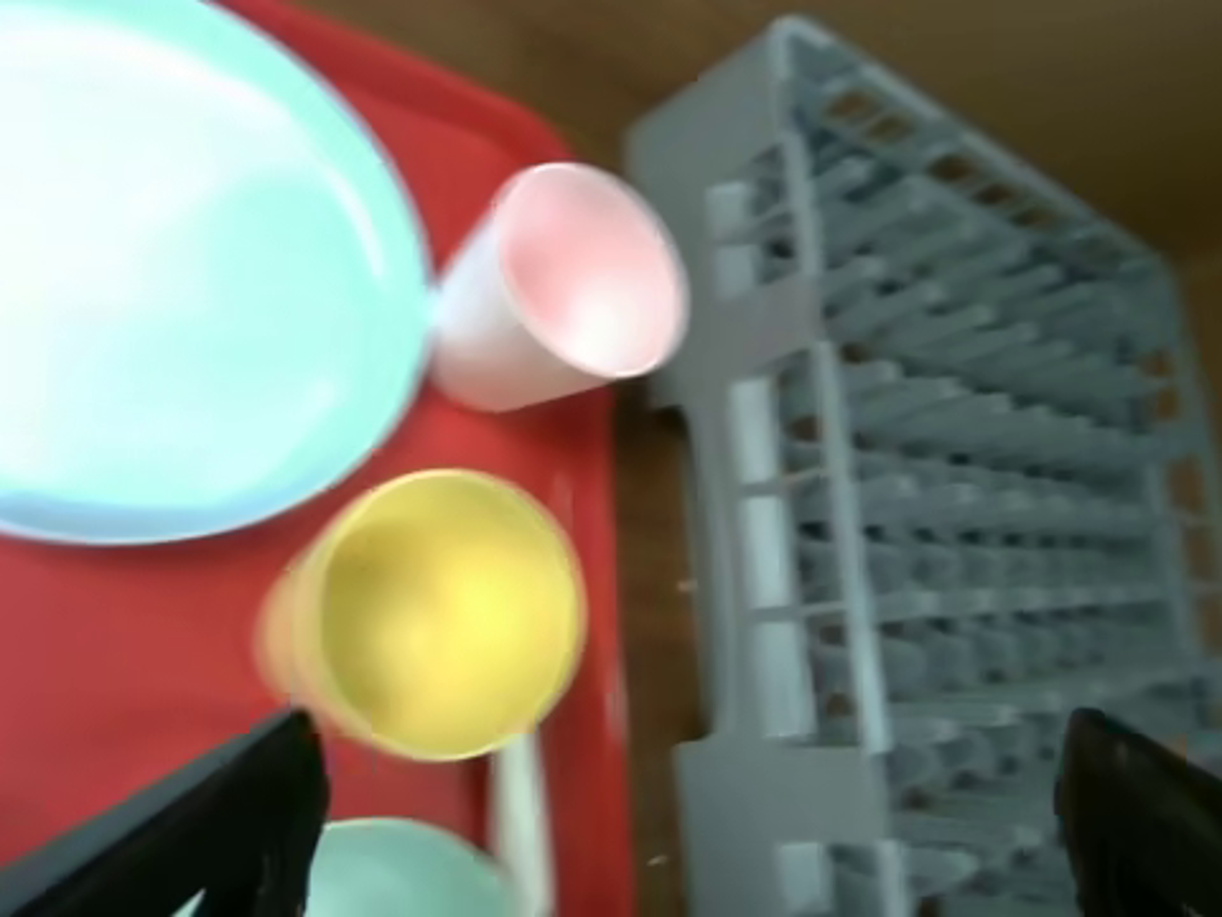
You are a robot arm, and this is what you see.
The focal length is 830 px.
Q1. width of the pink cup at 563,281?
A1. 8.6 cm

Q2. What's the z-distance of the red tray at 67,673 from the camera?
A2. 22.6 cm

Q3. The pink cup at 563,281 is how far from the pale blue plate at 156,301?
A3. 13.0 cm

